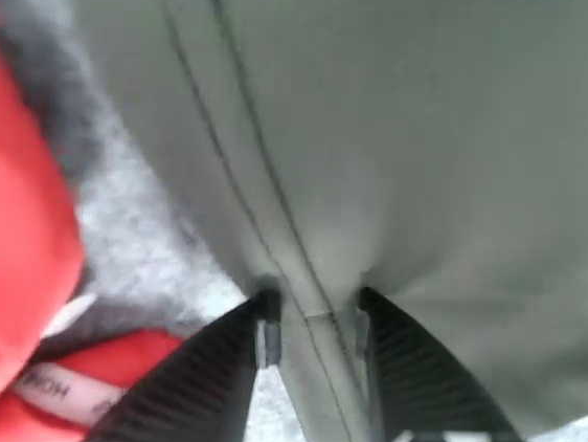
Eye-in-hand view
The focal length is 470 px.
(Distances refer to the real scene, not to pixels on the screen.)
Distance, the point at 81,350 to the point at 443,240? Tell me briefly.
Straight line: 0.10 m.
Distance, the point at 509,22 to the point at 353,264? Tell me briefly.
Straight line: 0.06 m.
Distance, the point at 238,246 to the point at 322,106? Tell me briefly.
Straight line: 0.04 m.
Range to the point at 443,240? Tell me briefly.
Depth: 0.12 m.
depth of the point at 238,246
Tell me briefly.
0.11 m from the camera.
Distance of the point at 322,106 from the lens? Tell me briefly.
Around 0.09 m.
